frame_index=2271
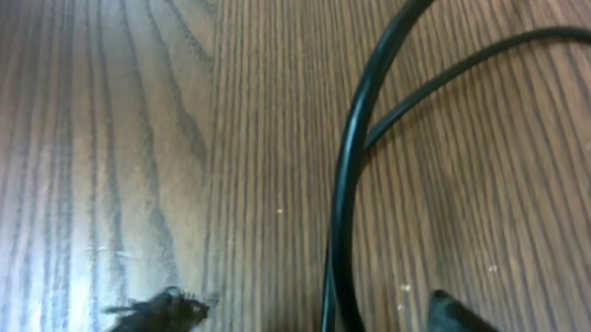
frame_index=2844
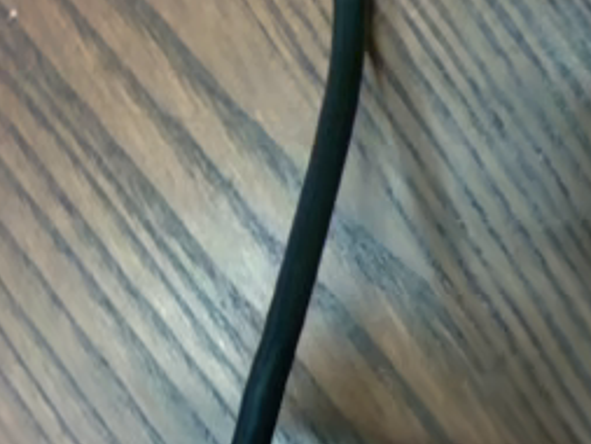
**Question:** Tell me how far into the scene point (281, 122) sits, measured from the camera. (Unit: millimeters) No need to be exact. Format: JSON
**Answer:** {"value_mm": 118}

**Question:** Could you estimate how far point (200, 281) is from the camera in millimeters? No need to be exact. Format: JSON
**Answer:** {"value_mm": 129}

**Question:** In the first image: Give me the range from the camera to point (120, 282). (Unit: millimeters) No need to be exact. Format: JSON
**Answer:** {"value_mm": 135}

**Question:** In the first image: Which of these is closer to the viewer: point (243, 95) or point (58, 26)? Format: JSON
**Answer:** {"value": "point (243, 95)"}

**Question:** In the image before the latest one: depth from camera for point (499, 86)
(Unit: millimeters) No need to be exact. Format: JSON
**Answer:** {"value_mm": 157}

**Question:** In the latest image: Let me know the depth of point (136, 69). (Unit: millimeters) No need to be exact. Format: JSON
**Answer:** {"value_mm": 131}

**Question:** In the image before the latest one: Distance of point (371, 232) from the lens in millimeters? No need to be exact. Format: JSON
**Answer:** {"value_mm": 135}

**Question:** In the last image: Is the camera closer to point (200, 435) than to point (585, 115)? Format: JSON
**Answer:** {"value": false}

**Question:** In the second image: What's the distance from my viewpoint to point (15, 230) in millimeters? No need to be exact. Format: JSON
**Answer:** {"value_mm": 149}

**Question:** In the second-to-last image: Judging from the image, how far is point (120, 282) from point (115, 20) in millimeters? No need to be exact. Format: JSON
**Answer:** {"value_mm": 127}

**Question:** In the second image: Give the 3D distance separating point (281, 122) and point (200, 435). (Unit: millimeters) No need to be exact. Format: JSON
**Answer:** {"value_mm": 56}

